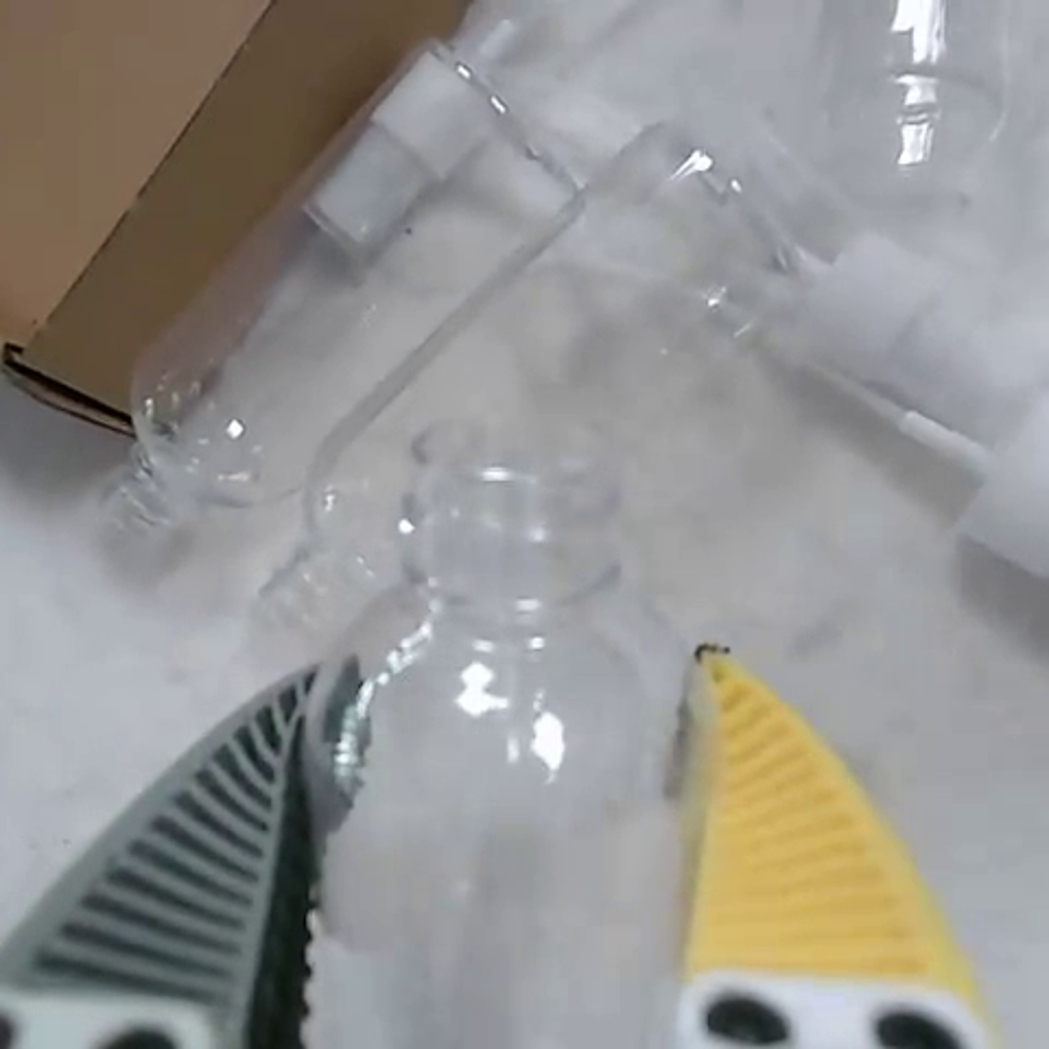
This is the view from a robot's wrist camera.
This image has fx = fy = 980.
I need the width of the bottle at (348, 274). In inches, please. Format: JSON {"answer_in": 1.5}
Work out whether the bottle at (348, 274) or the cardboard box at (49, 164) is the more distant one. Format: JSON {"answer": "cardboard box"}
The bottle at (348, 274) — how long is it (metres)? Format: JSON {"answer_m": 0.124}
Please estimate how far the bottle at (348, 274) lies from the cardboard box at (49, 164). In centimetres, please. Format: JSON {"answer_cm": 10.2}
